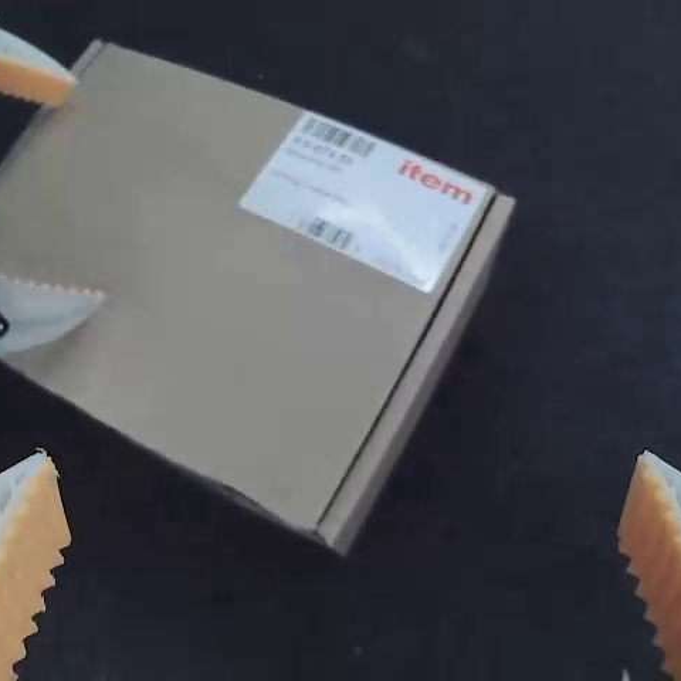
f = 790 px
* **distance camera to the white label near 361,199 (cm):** 24
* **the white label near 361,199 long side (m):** 0.07
